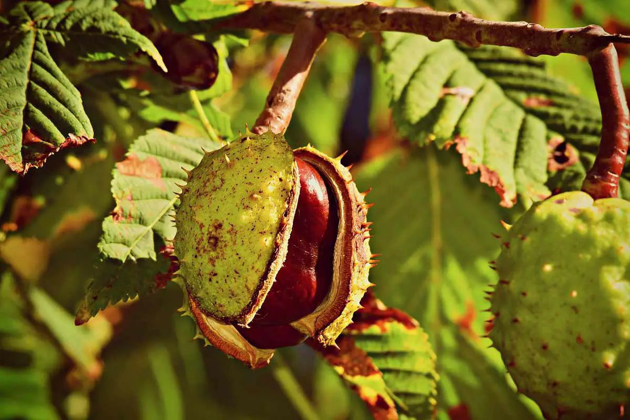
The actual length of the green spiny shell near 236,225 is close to 4.3 cm.
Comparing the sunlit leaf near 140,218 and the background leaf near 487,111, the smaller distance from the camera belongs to the sunlit leaf.
